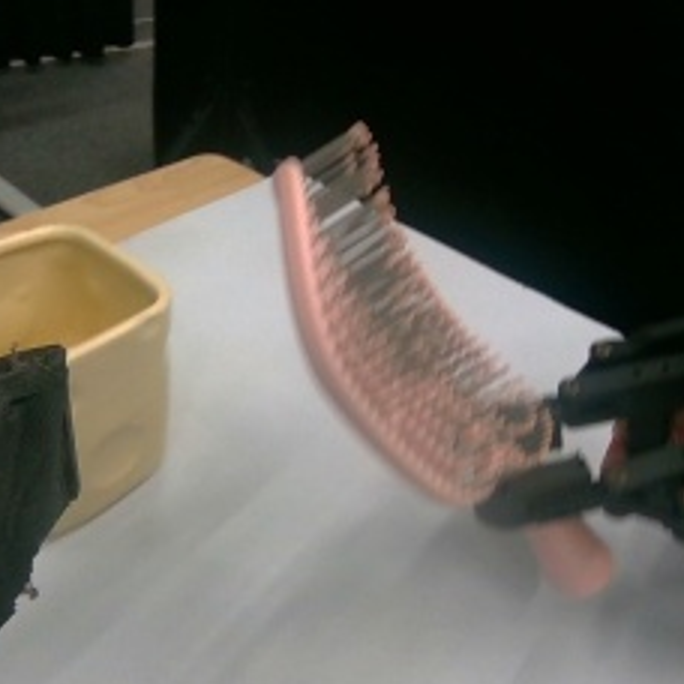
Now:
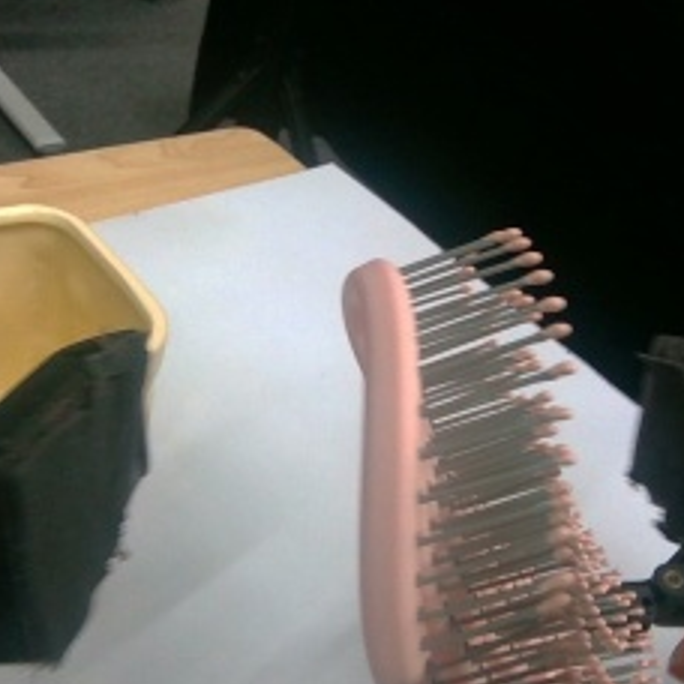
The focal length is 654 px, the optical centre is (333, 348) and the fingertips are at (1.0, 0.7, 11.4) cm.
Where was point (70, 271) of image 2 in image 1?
[85, 274]
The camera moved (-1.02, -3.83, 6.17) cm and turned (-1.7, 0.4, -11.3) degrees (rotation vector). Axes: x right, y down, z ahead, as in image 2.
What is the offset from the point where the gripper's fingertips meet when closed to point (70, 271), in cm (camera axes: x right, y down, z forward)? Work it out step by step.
In image 1: (85, 274)
Lens distortion: small
Without the rotation = (85, 274) rotated by (1.7, -0.4, 11.3) degrees = (100, 206)
Disparity in y = 206 - 271 = -65 px
Pixels from centre = 206 - 348 = -142 px
Depth = (focal length · move down - pixels from centre · move ahead) / disparity = (654 · (-3.83) - (-142) · 6.17) / (-65) = (-2504.82 - (-876.14)) / (-65) = -1628.68 / (-65) = 25.1 cm
Right of the camera = (x - centre x) · depth / focal length = (70 - 333) · 25.1 / 654 = -10.1 cm
Down from the camera = (y - centre y) · depth / focal length = (271 - 348) · 25.1 / 654 = -3.0 cm
Offset = (right, down, depth) - fingertips = (-10.1, -3.0, 25.1) - (1.0, 0.7, 11.4) = (-11.1, -3.7, 13.7) cm
Between the fingers? no
